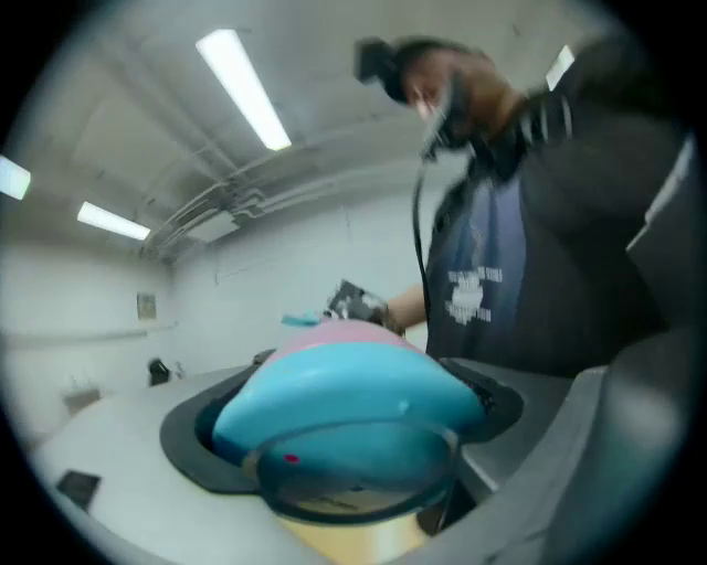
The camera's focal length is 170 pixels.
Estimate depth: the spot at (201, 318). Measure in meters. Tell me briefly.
From the lens, the spot at (201, 318) is about 3.093 meters away.
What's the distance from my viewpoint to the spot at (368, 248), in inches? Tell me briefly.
The estimated depth of the spot at (368, 248) from the camera is 112.5 inches.
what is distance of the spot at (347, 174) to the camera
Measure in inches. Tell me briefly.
In camera coordinates, the spot at (347, 174) has a depth of 92.2 inches.
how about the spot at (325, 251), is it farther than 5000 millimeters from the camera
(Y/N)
N
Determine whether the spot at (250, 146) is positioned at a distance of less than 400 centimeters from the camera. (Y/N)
Y
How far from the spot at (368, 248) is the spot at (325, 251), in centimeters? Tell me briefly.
Measured in 3D, the distance from the spot at (325, 251) to the spot at (368, 248) is 77.1 centimeters.
